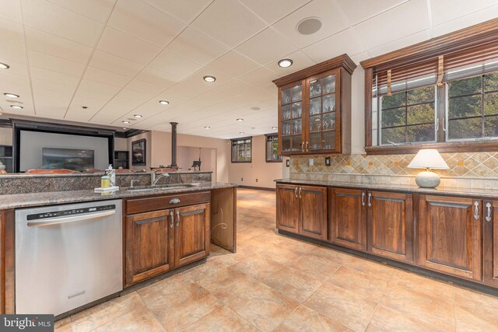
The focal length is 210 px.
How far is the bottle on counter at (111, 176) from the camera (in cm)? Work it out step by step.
Endpoints: (111, 163), (110, 186)
Actual size ≈ 23.8 cm
Apparent size = √((111 - 110)² + (186 - 163)²) = 23 px
Distance = focal length × actual size / apparent size = 210 × 23.8 / 23 = 217.3 cm
